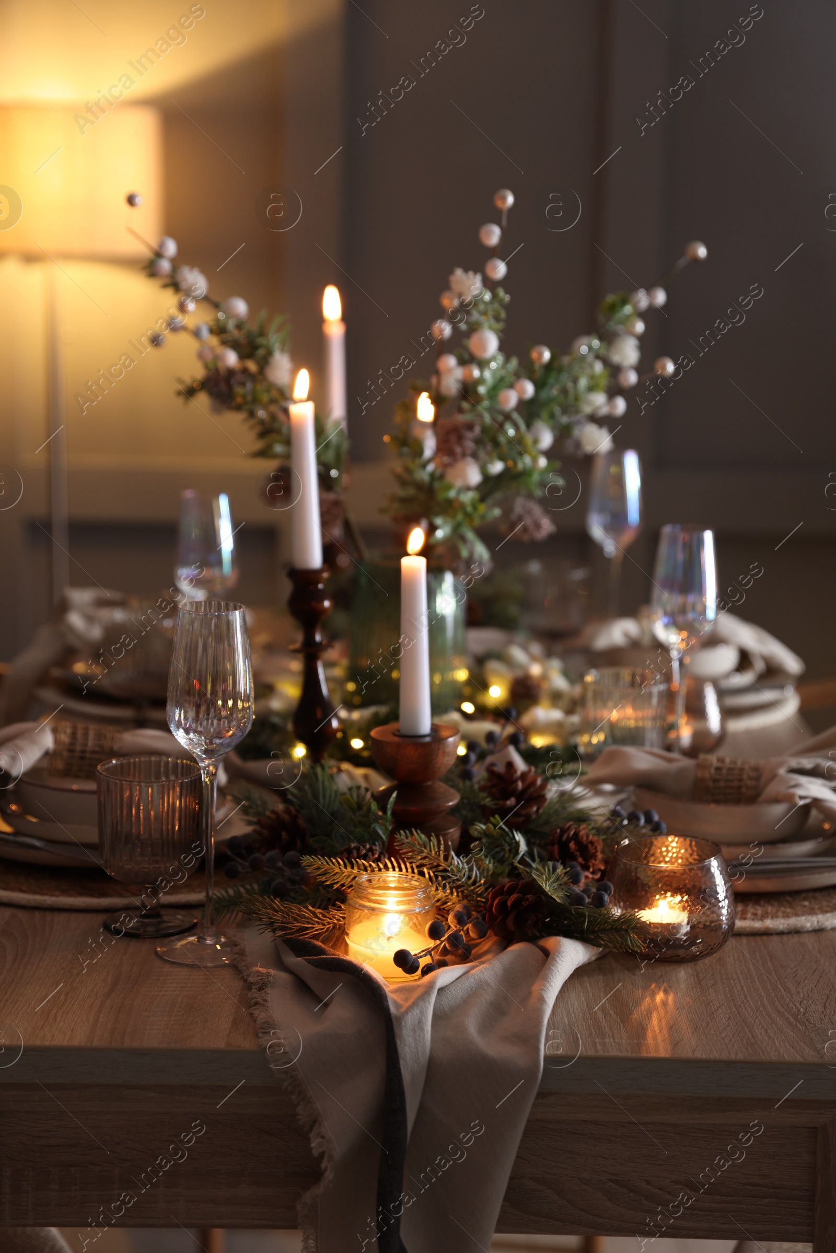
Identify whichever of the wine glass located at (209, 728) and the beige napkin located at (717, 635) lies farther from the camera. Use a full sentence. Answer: Out of the wine glass located at (209, 728) and the beige napkin located at (717, 635), the one further from the camera is the beige napkin.
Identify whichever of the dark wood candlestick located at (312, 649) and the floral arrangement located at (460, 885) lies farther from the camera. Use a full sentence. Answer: Out of the dark wood candlestick located at (312, 649) and the floral arrangement located at (460, 885), the one further from the camera is the dark wood candlestick.
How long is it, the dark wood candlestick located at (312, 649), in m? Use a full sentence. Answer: Taking its longest dimension, the dark wood candlestick located at (312, 649) measures about 0.137 meters.
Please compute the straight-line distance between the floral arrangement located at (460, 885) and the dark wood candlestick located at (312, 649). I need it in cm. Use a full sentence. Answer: The distance separating the floral arrangement located at (460, 885) and the dark wood candlestick located at (312, 649) is roughly 29.8 centimeters.
